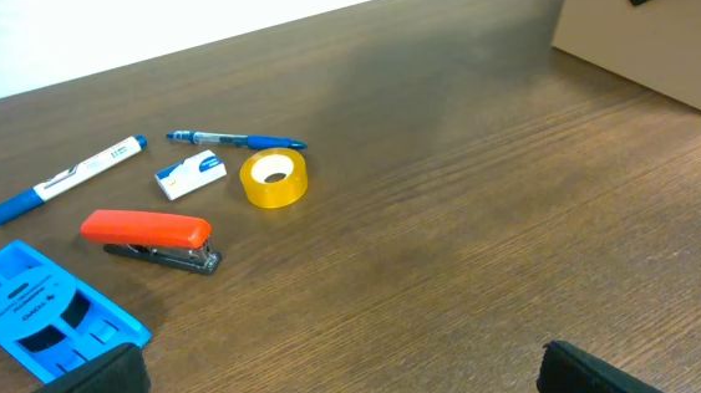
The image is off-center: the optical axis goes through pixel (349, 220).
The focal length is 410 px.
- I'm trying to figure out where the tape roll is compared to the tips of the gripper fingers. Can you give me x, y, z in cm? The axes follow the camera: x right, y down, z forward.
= (-5.9, -6.8, 23.3)
